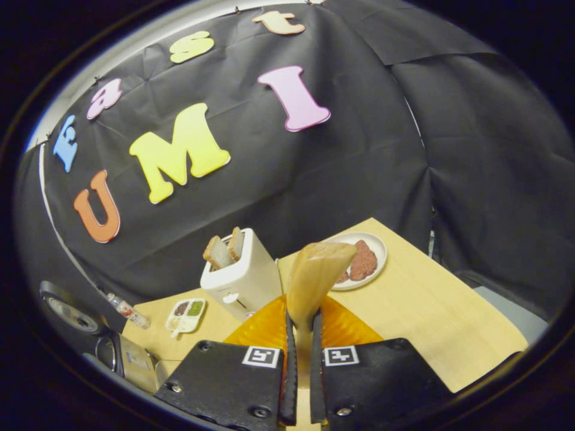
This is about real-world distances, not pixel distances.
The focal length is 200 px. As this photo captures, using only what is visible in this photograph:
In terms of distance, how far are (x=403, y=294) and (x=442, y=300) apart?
8.6 cm

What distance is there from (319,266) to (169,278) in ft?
2.684

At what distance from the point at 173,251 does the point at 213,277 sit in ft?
1.385

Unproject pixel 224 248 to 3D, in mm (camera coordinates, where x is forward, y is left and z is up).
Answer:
(463, 159, -94)

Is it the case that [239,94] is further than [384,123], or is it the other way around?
[384,123]

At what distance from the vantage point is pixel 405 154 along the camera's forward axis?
2.125 feet

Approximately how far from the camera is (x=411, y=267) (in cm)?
34.2

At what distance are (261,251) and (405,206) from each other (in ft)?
2.123

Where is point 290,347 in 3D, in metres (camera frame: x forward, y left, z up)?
(0.072, 0.000, -0.071)

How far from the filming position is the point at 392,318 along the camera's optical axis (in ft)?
0.851

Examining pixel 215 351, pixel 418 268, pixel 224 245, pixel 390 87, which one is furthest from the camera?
pixel 390 87

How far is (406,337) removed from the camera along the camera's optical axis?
0.678ft

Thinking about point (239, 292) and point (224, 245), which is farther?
point (224, 245)

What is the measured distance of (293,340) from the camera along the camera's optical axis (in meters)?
0.078

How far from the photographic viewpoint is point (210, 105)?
548mm

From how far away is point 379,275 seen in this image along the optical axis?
14.60 inches

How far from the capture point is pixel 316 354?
0.064 m
